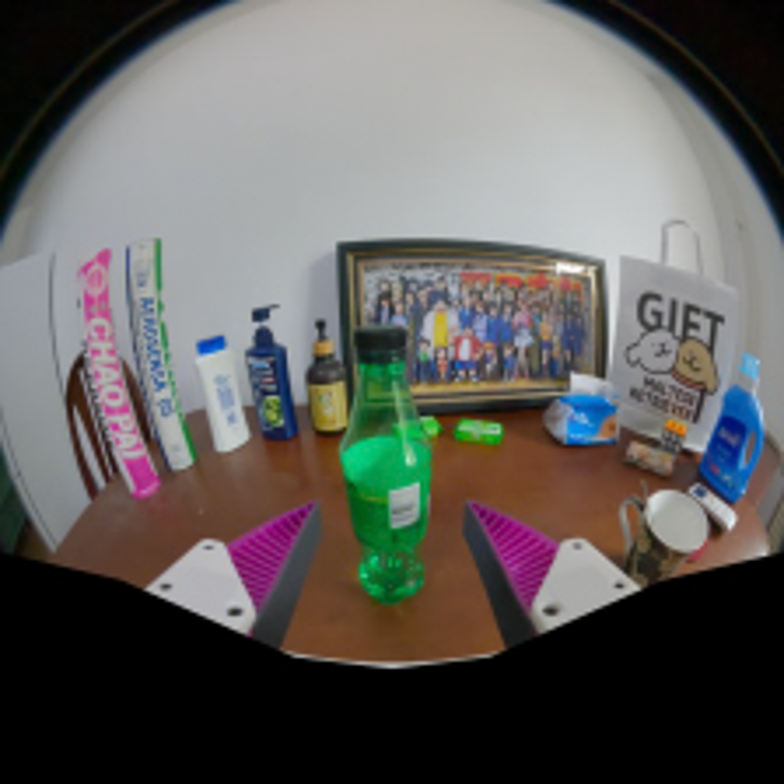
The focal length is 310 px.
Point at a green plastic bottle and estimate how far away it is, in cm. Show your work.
Location: (386, 446)
Opposite edges: (344, 465), (428, 465)
Size in pixels = 428 − 344 = 84 px
Real size ≈ 5.3 cm
Depth = focal length × real size ÷ size in pixels = 310 × 5.3 ÷ 84 = 19.6 cm
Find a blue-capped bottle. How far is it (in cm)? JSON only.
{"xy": [267, 362], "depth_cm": 48.9}
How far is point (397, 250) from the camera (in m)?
0.549
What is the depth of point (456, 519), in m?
0.349
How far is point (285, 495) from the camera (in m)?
0.398
